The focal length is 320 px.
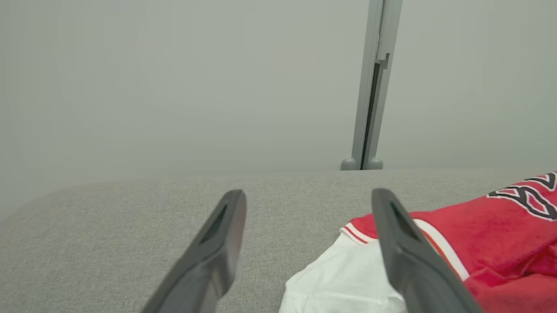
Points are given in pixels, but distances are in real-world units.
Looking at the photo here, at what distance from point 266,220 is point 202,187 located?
0.435 ft

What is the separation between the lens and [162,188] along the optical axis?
46.4 centimetres

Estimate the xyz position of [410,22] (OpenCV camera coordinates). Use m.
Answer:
(0.293, -0.299, 0.692)

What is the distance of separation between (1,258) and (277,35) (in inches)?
23.15

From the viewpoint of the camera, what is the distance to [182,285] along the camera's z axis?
0.071 meters

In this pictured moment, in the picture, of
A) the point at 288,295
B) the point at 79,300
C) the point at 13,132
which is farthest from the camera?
the point at 13,132

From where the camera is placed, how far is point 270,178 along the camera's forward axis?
1.566 feet

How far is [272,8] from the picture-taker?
682 mm

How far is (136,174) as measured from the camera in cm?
83.0

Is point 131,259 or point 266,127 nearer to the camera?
point 131,259

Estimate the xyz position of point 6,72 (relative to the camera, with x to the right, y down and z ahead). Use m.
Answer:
(-0.569, -0.176, 0.721)

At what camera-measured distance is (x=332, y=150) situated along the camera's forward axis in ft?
2.707

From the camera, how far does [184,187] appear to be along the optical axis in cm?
46.6

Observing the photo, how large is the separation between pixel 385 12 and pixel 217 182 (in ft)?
1.719

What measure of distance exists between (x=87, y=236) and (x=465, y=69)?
2.683 feet

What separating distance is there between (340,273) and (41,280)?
0.888 feet

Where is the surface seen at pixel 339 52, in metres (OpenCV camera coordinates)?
(0.138, -0.235, 0.721)

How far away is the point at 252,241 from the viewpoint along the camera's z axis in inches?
12.97

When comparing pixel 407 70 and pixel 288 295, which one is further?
pixel 407 70

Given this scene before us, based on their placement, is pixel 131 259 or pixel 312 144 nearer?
pixel 131 259

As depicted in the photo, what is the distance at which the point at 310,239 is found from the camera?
329mm

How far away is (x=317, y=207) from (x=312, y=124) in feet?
1.421

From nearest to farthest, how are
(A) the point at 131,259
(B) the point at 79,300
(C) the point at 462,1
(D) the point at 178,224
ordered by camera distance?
(B) the point at 79,300, (A) the point at 131,259, (D) the point at 178,224, (C) the point at 462,1
